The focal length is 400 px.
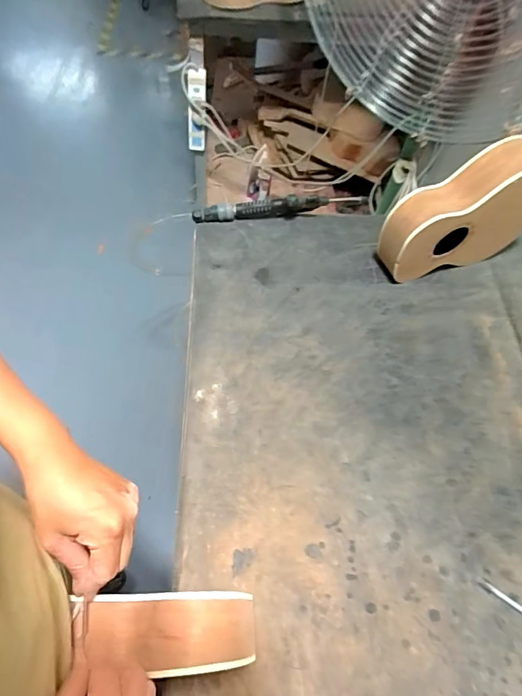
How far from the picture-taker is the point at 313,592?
17.67 inches

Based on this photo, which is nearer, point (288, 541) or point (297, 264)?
point (288, 541)

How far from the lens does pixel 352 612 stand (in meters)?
0.442

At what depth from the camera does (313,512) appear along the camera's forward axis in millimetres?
502

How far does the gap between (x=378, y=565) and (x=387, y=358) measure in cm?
30.0

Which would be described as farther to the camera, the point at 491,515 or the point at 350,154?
the point at 350,154

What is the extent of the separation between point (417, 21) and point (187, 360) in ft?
2.804

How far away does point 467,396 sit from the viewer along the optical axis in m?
0.613

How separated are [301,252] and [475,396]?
0.365m

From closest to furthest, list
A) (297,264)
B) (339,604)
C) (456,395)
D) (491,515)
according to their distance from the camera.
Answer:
1. (339,604)
2. (491,515)
3. (456,395)
4. (297,264)

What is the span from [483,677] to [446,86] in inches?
43.01

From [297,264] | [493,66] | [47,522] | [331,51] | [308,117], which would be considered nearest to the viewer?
[47,522]

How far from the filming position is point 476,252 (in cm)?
73.8

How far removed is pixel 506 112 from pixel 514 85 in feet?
0.180

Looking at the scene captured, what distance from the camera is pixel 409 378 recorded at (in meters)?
0.624

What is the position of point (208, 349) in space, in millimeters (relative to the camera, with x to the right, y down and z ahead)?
(-83, 7, 619)

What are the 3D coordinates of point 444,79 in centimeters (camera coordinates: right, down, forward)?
(38.1, -55.3, 99.5)

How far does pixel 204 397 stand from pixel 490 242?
1.770 ft

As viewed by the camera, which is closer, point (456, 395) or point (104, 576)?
point (104, 576)

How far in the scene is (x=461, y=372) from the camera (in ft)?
2.090

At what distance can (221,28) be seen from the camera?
4.139 feet

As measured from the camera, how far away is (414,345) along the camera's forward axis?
65.6 cm

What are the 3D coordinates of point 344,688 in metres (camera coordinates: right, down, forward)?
(0.091, 0.370, 0.397)
